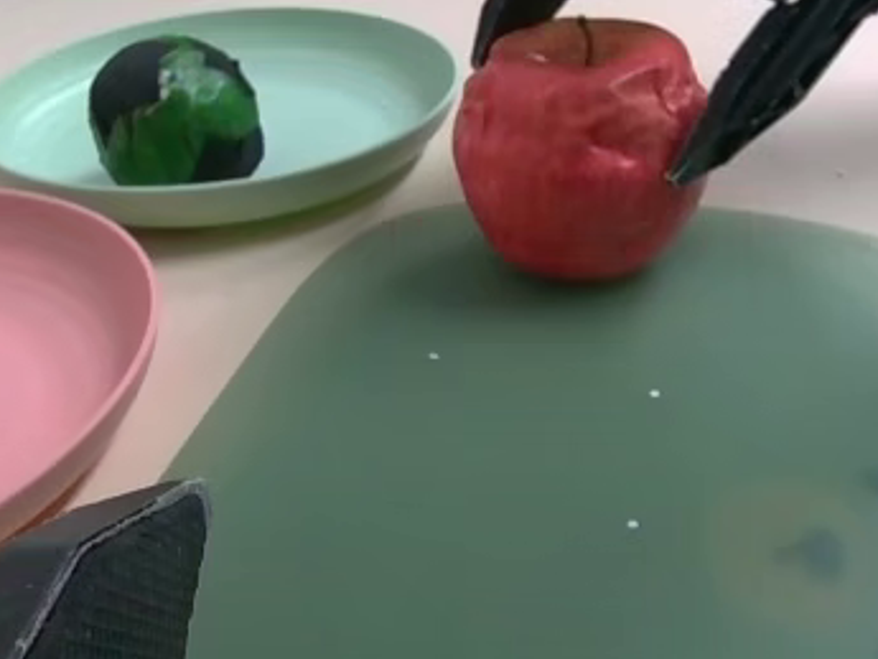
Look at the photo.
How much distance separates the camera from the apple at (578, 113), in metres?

0.262 metres

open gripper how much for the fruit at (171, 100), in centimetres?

5.6 centimetres

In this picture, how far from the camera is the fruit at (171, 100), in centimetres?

33.2 centimetres

